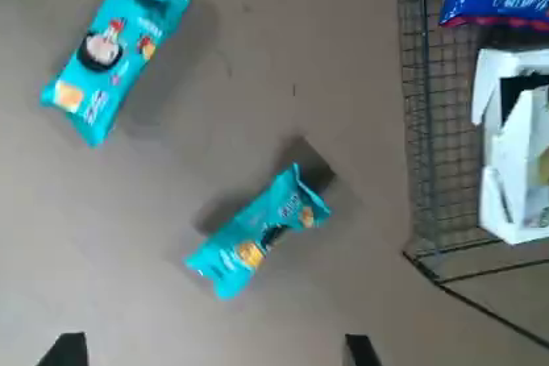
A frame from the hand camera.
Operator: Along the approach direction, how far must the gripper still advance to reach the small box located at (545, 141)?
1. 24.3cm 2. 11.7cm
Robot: 1
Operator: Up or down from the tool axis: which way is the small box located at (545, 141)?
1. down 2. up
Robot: 2
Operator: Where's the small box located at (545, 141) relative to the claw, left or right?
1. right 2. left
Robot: 1
